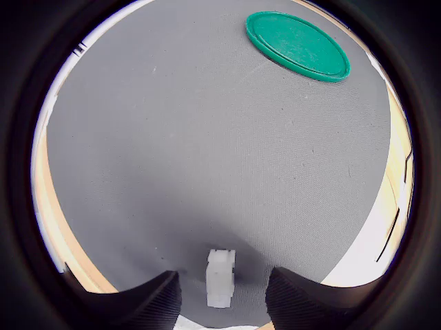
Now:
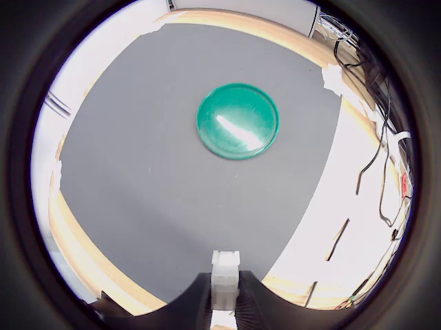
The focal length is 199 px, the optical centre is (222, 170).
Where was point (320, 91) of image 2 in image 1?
[370, 66]
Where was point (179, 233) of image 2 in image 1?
[177, 184]
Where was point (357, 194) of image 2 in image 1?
[403, 183]
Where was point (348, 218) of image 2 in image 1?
[399, 208]
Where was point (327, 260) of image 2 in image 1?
[376, 260]
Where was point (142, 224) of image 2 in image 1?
[115, 159]
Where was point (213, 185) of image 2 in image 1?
[266, 101]
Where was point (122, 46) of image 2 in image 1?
out of view
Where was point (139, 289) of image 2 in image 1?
[98, 274]
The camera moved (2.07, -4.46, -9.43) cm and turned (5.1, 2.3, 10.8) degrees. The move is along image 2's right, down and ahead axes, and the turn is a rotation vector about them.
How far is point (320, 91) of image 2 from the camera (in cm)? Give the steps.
Match in image 1: (370, 66)
Lens distortion: too large to triangulate
Depth by eye ≈ 20.1 cm
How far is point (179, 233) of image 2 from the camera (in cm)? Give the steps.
Match in image 1: (177, 184)
Lens distortion: too large to triangulate
Depth by eye ≈ 18.5 cm
